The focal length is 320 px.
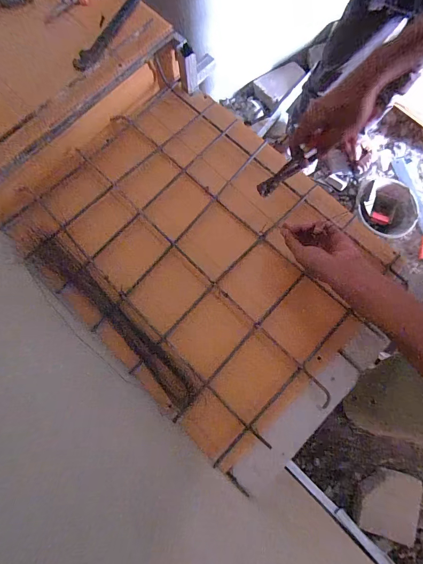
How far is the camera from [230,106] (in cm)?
166.1

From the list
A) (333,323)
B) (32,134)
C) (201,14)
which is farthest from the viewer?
(201,14)

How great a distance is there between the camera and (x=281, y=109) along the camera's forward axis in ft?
5.088

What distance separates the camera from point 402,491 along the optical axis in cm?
120.8

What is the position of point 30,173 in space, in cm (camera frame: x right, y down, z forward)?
(-36.8, -22.0, 65.7)

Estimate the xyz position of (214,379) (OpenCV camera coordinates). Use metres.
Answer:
(0.007, 0.181, 0.586)

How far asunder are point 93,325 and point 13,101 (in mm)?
528

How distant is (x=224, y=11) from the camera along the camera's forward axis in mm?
1314

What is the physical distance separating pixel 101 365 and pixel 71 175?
41.3 centimetres

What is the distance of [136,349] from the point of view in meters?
0.600

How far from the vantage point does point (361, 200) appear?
129.9 centimetres

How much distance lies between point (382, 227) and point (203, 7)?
3.770 feet

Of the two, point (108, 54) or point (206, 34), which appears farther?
point (206, 34)

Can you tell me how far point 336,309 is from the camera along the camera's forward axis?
0.582 meters

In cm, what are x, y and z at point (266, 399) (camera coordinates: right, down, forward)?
(10.1, 21.7, 57.8)

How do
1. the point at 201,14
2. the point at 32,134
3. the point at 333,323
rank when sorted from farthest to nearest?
1. the point at 201,14
2. the point at 32,134
3. the point at 333,323

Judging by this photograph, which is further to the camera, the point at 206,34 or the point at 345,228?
the point at 206,34

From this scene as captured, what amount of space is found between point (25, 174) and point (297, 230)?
0.550 meters

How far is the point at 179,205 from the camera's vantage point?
2.147 ft

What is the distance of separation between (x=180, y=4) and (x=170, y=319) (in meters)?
1.297

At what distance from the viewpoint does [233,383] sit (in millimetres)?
584

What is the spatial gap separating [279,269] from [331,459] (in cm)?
105.8

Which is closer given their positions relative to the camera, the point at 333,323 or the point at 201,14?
the point at 333,323
